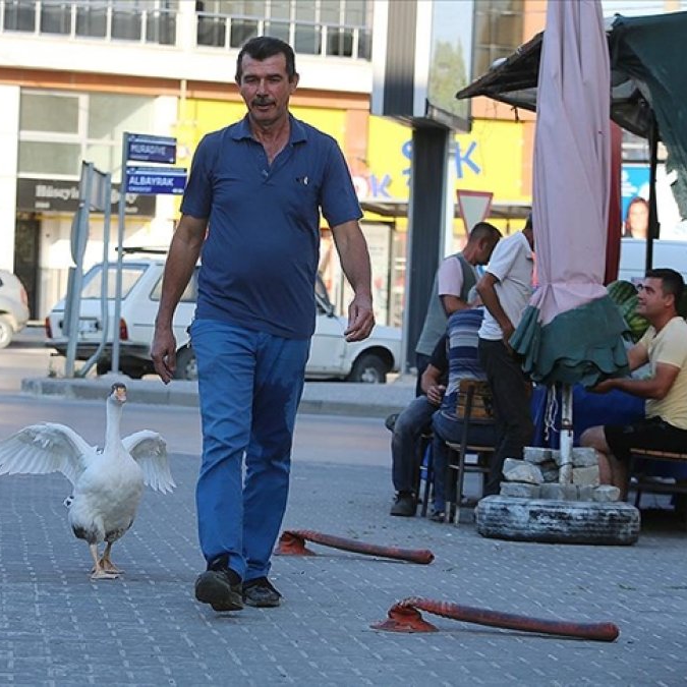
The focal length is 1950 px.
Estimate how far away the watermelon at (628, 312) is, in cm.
1282.8
